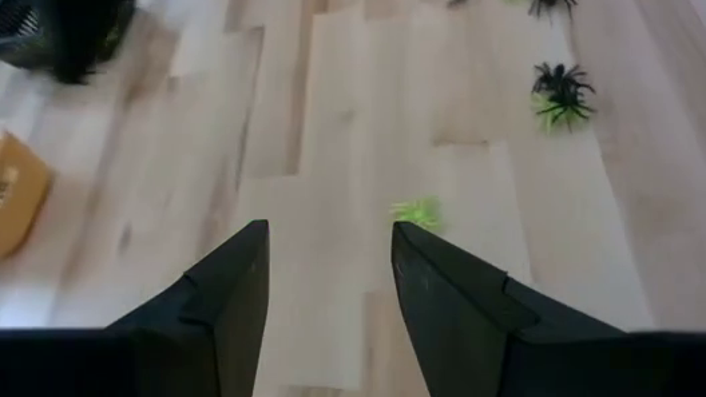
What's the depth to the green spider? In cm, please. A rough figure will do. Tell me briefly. About 25 cm from the camera.
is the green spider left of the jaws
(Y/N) N
